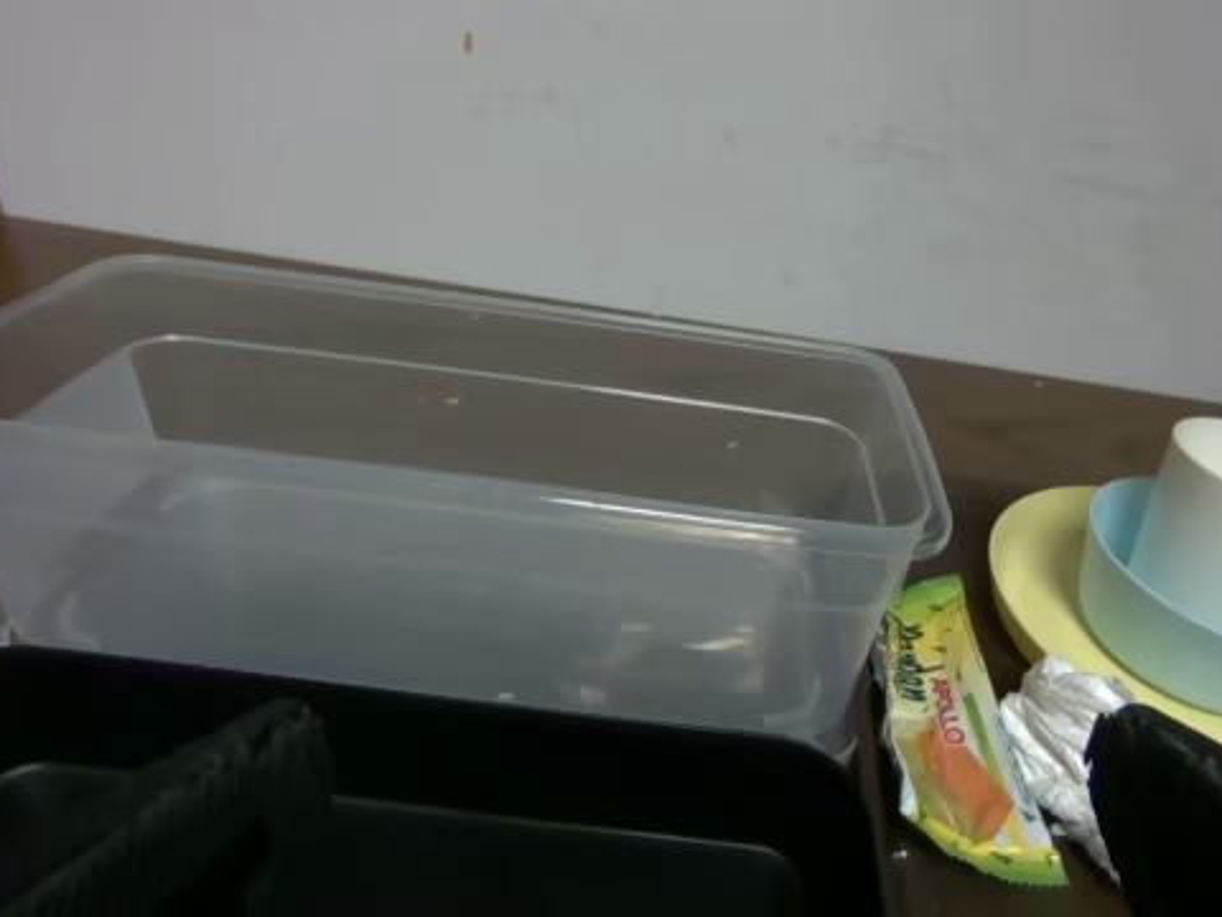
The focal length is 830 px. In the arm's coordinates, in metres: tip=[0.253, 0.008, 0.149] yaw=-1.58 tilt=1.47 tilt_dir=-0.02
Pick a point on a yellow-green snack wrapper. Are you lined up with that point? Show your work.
Yellow-green snack wrapper: at (966, 801)
Where the gripper would land if lowered straight down: below the picture
Error right in the picture ≈ 0.110 m
Error up in the picture ≈ 0.112 m
Picture right, in the arm's axes = (cos(yaw), sin(yaw)) = (cos(-1.58), sin(-1.58)) = (-0.009, -1.000)
Picture up, in the arm's axes = (-sin(yaw), cos(yaw)) = (1.000, -0.009)
Move = error right * picture right + error up * picture up = 0.110 * (-0.009, -1.000) + 0.112 * (1.000, -0.009) = (0.111, -0.111) m
Target = tip + move = (0.253, 0.008) + (0.111, -0.111) = (0.364, -0.103) m
Distance to move = sqrt(0.111^2 + (-0.111)^2) = 0.157 m
Lined up (within 0.02 m)? 0.157 >= 0.02, so no
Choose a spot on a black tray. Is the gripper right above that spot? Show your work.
Black tray: at (512, 811)
Where the gripper would land if lowered straight down: below the picture
Error right in the picture ≈ -0.038 m
Error up in the picture ≈ 0.097 m
Picture right, in the arm's axes = (cos(yaw), sin(yaw)) = (cos(-1.58), sin(-1.58)) = (-0.009, -1.000)
Picture up, in the arm's axes = (-sin(yaw), cos(yaw)) = (1.000, -0.009)
Move = error right * picture right + error up * picture up = -0.038 * (-0.009, -1.000) + 0.097 * (1.000, -0.009) = (0.097, 0.037) m
Target = tip + move = (0.253, 0.008) + (0.097, 0.037) = (0.350, 0.045) m
Distance to move = sqrt(0.097^2 + 0.037^2) = 0.104 m
Lined up (within 0.02 m)? 0.104 >= 0.02, so no
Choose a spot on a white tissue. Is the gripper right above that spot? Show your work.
White tissue: at (1062, 699)
Where the gripper would land if lowered straight down: below the picture
Error right in the picture ≈ 0.145 m
Error up in the picture ≈ 0.139 m
Picture right, in the arm's axes = (cos(yaw), sin(yaw)) = (cos(-1.58), sin(-1.58)) = (-0.009, -1.000)
Picture up, in the arm's axes = (-sin(yaw), cos(yaw)) = (1.000, -0.009)
Move = error right * picture right + error up * picture up = 0.145 * (-0.009, -1.000) + 0.139 * (1.000, -0.009) = (0.138, -0.146) m
Target = tip + move = (0.253, 0.008) + (0.138, -0.146) = (0.391, -0.138) m
Distance to move = sqrt(0.138^2 + (-0.146)^2) = 0.201 m
Lined up (within 0.02 m)? 0.201 >= 0.02, so no
